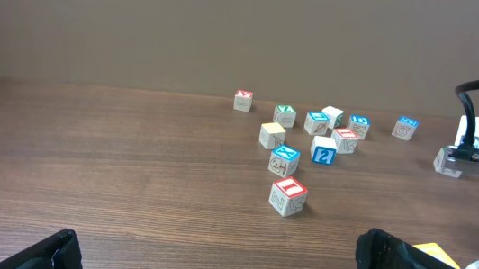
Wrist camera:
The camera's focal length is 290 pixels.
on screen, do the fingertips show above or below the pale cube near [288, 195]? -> Below
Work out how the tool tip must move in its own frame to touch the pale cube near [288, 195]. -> Right: 7.2 centimetres; down: 12.5 centimetres; forward: 19.4 centimetres
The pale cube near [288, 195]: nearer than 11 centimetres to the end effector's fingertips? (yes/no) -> No
